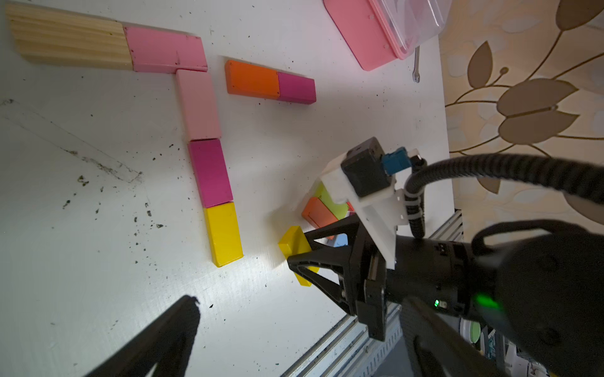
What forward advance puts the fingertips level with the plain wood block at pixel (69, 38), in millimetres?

117 millimetres

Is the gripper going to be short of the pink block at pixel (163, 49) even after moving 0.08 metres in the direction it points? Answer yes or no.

Yes

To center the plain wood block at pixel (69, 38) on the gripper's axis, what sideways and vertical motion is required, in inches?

6.5 inches to the left, 4.3 inches up

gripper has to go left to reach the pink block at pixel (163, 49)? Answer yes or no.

Yes

